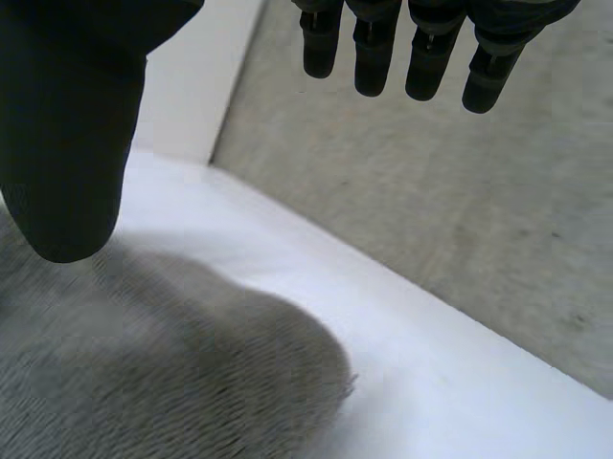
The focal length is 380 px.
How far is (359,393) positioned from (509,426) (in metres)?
0.151

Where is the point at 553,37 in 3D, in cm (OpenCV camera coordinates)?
(35.4, -26.7, 52.8)

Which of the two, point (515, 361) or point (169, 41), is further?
point (169, 41)

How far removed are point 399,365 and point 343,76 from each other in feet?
1.824

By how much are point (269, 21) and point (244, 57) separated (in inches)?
3.71

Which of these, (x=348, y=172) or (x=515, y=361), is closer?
(x=515, y=361)

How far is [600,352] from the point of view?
19.69 inches

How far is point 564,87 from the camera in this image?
1.713 ft

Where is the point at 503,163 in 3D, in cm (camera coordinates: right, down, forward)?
(30.2, -9.4, 56.7)

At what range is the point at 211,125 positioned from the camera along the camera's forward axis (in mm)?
865

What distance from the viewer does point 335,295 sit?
466 millimetres

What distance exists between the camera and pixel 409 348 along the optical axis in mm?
401

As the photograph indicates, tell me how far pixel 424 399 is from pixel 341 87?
1.906 feet

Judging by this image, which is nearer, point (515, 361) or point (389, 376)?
point (389, 376)

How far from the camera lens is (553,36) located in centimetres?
52.8

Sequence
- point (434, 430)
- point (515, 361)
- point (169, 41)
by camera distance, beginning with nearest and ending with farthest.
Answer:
point (434, 430), point (515, 361), point (169, 41)

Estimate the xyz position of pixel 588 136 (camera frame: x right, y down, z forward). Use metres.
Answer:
(0.388, -0.123, 0.507)

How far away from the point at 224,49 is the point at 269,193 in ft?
1.054

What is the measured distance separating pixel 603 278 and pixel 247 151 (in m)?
0.684

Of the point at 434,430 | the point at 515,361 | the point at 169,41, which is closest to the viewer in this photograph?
the point at 434,430

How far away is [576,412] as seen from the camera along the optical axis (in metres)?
0.417

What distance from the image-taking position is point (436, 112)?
623 millimetres

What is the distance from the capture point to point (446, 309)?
1.914 ft
